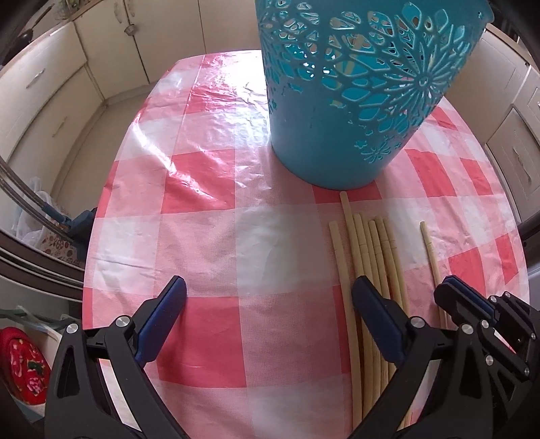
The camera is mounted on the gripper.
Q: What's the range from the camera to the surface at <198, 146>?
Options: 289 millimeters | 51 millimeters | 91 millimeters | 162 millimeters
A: 162 millimeters
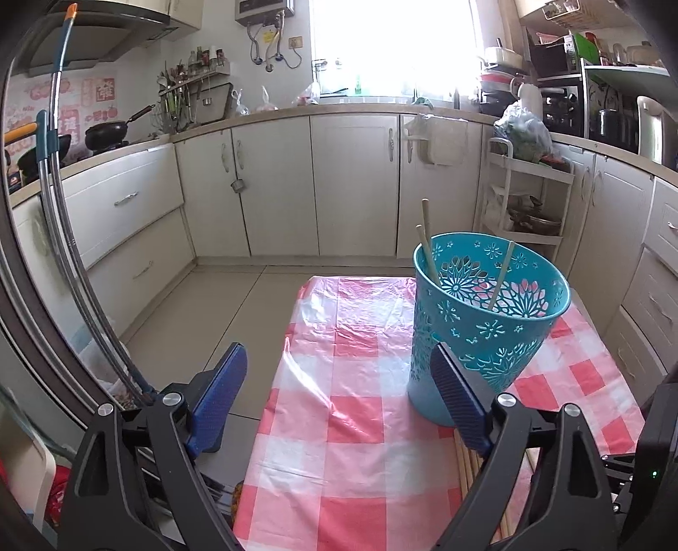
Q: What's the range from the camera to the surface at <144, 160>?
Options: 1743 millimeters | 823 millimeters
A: 823 millimeters
